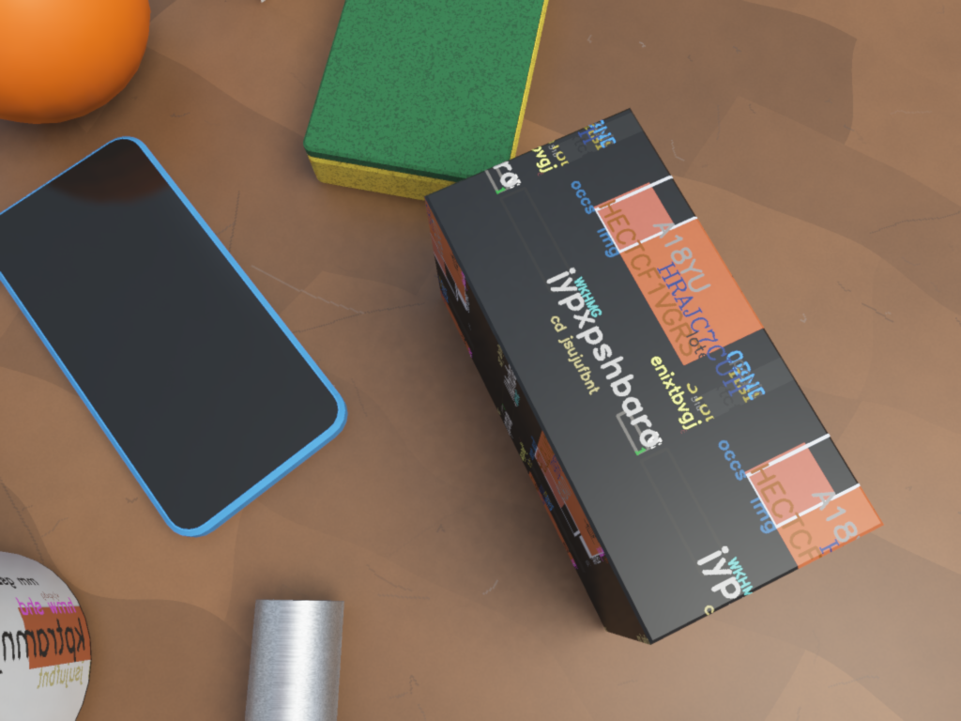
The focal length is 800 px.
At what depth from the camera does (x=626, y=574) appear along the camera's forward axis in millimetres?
187

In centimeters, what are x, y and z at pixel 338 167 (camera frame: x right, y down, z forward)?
(-5.1, -6.9, 28.6)

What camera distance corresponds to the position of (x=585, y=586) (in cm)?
25.5

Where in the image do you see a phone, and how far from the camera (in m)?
(164,337), 0.277 m

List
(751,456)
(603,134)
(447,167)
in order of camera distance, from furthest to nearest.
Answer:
(447,167), (603,134), (751,456)

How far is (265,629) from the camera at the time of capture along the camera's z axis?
0.234 m

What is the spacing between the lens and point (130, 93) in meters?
0.314

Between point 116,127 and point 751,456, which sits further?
point 116,127

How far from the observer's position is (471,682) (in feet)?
0.826

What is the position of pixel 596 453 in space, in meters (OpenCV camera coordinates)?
(0.028, 0.023, 0.195)

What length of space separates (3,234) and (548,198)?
0.204 metres

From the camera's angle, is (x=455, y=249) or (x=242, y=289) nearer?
(x=455, y=249)

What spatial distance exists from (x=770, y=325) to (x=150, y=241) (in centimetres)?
22.3

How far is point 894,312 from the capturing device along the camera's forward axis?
28.4cm

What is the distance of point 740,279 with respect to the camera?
0.947 feet

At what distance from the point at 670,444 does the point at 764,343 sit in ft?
0.118

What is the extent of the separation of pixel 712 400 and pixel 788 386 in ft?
0.064

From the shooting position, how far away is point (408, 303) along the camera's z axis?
0.288 meters
